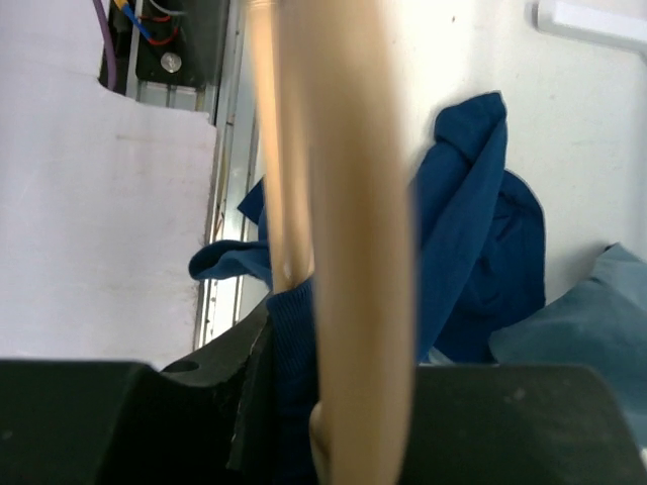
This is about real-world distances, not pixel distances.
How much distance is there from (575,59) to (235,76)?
41.3cm

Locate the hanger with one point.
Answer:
(349, 201)

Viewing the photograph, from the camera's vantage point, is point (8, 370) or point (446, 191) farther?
point (446, 191)

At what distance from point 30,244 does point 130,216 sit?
0.326 ft

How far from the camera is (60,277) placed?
394 mm

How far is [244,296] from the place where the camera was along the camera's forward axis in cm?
42.2

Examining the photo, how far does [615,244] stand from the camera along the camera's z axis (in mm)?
462

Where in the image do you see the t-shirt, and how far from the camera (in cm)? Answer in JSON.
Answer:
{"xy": [474, 253], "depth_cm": 40.4}

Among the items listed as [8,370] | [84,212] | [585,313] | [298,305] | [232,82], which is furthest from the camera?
[232,82]

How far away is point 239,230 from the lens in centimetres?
42.3

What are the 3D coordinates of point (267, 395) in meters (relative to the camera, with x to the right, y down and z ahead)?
(-0.011, 0.030, 0.080)

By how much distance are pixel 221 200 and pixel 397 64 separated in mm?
251

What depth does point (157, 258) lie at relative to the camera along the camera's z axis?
407 millimetres

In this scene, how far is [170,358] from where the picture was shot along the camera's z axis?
1.338 feet

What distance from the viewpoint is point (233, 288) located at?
423mm

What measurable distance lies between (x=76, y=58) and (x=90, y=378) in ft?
1.578

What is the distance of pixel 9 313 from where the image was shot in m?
0.387

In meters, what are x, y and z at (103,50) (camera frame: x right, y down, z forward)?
(-0.227, -0.205, 0.404)

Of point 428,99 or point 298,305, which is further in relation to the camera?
point 428,99
